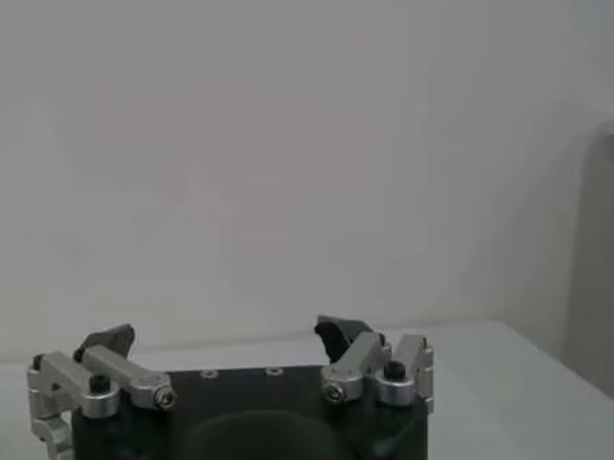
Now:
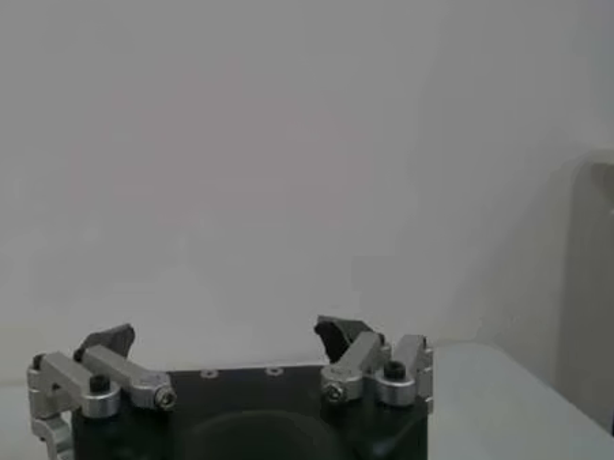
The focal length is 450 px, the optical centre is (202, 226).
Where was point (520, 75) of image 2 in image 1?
[535, 42]
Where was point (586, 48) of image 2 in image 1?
[604, 13]
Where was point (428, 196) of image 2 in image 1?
[436, 168]
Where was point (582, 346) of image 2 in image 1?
[588, 323]
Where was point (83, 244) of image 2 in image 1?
[79, 216]
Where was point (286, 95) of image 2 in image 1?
[292, 61]
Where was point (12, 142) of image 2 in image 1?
[6, 108]
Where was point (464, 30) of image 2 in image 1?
out of view
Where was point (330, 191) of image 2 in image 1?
[335, 162]
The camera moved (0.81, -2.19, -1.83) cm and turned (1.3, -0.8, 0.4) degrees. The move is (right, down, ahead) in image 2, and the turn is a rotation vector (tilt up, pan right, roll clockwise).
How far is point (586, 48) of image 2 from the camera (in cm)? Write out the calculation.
Match in image 1: (604, 13)
Lens distortion: small
Without the rotation = (604, 13) rotated by (-1.3, 0.8, -0.4) degrees = (610, 20)
Parallax in y = 20 - 48 = -28 px
Pixels from centre = 20 - 226 = -206 px
Depth = (focal length * move down - pixels from centre * move ahead) / parallax = (450 * (-2.19) - (-206) * (-1.83)) / (-28) = (-985.5 - 376.98) / (-28) = -1362.48 / (-28) = 48.7 cm
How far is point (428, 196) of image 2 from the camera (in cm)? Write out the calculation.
Match in image 1: (436, 168)
Lens distortion: small
Without the rotation = (436, 168) rotated by (-1.3, 0.8, -0.4) degrees = (443, 176)
Parallax in y = 176 - 196 = -20 px
Pixels from centre = 176 - 226 = -50 px
Depth = (focal length * move down - pixels from centre * move ahead) / parallax = (450 * (-2.19) - (-50) * (-1.83)) / (-20) = (-985.5 - 91.5) / (-20) = -1077 / (-20) = 53.9 cm
